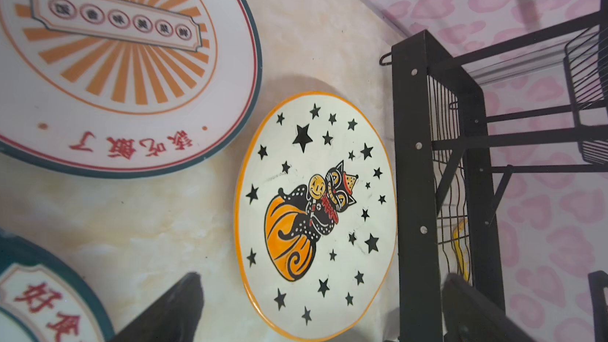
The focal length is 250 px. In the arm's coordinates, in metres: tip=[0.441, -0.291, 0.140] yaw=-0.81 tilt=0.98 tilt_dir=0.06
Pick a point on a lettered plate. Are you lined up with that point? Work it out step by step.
Lettered plate: pixel (44, 324)
Spot straight below the gripper: (199, 250)
Offset right in the image ≈ -0.074 m
Offset up in the image ≈ -0.022 m
Image right, in the arm's axes = (cos(yaw), sin(yaw)) = (cos(-0.81), sin(-0.81)) = (0.689, -0.724)
Image up, in the arm's axes = (-sin(yaw), cos(yaw)) = (0.724, 0.689)
Move = offset right × image right + offset up × image up = -0.074 × (0.689, -0.724) + (-0.022) × (0.724, 0.689) = (-0.067, 0.038) m
Target = tip + move = (0.441, -0.291) + (-0.067, 0.038) = (0.374, -0.253) m
Distance to move = √((-0.067)² + 0.038²) = 0.077 m
Lined up (within 0.02 m)? 0.077 ≥ 0.02, so no
